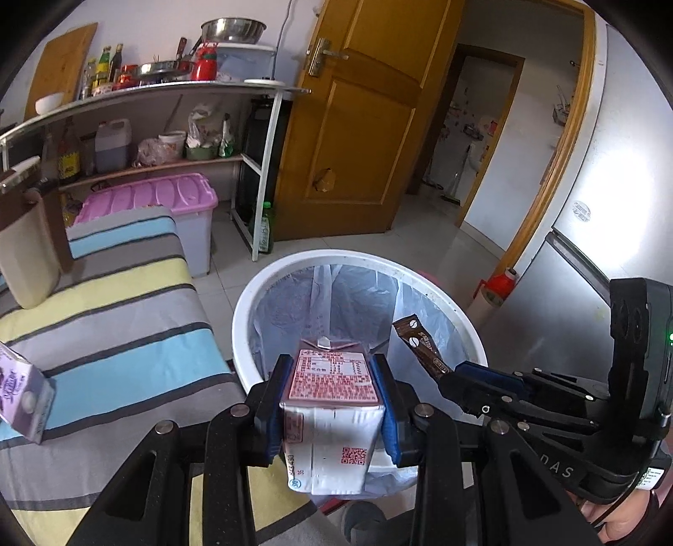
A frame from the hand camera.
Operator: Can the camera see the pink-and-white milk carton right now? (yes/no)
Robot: Yes
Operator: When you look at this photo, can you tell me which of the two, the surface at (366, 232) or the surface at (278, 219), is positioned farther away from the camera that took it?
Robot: The surface at (366, 232) sits farther back.
